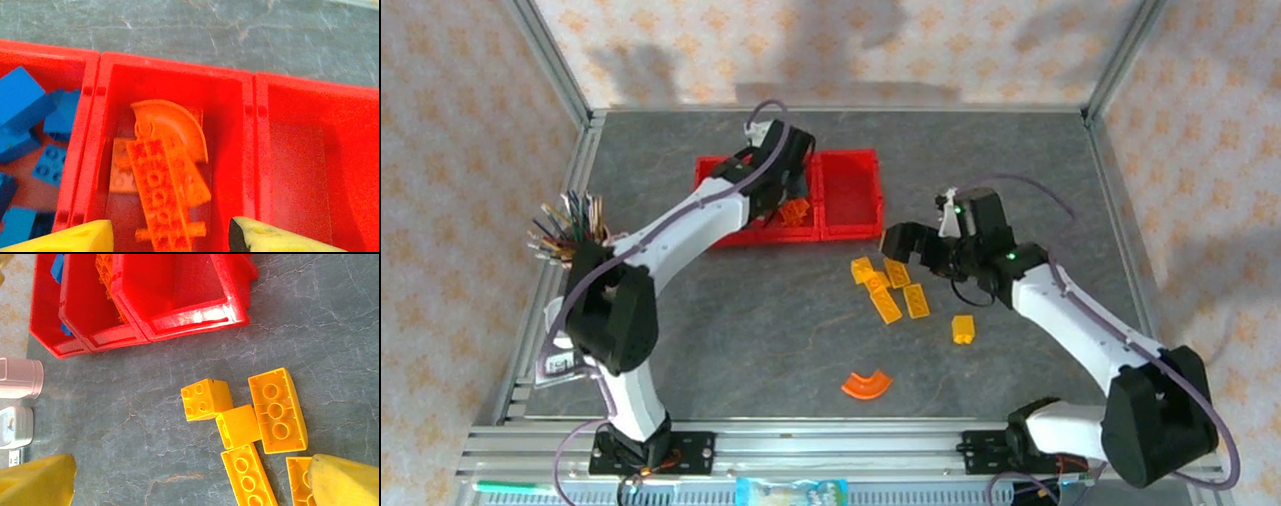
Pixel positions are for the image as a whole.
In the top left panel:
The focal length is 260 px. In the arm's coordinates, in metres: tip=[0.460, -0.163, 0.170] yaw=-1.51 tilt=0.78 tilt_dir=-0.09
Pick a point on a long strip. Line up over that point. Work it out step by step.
Long strip: pixel (163, 198)
Where the gripper would land: (146, 226)
Gap right in the picture ≈ 0.012 m
Gap up in the picture ≈ 0.021 m
Picture right, in the arm's axes = (cos(yaw), sin(yaw)) = (cos(-1.51), sin(-1.51)) = (0.061, -0.998)
Picture up, in the arm's axes = (-sin(yaw), cos(yaw)) = (0.998, 0.061)
Move = gap right × picture right + gap up × picture up = 0.012 × (0.061, -0.998) + 0.021 × (0.998, 0.061) = (0.022, -0.011) m
Target = tip + move = (0.460, -0.163) + (0.022, -0.011) = (0.482, -0.174) m
Length of the move = √(0.022² + (-0.011)²) = 0.025 m
Lined up before moving (within 0.02 m)? 0.025 ≥ 0.02, so no
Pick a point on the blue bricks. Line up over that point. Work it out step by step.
Blue bricks: pixel (10, 105)
Where the gripper would land: (146, 226)
Gap right in the picture ≈ -0.105 m
Gap up in the picture ≈ 0.086 m
Picture right, in the arm's axes = (cos(yaw), sin(yaw)) = (cos(-1.51), sin(-1.51)) = (0.061, -0.998)
Picture up, in the arm's axes = (-sin(yaw), cos(yaw)) = (0.998, 0.061)
Move = gap right × picture right + gap up × picture up = -0.105 × (0.061, -0.998) + 0.086 × (0.998, 0.061) = (0.079, 0.110) m
Target = tip + move = (0.460, -0.163) + (0.079, 0.110) = (0.539, -0.053) m
Length of the move = √(0.079² + 0.110²) = 0.135 m
Lined up before moving (within 0.02 m)? 0.135 ≥ 0.02, so no
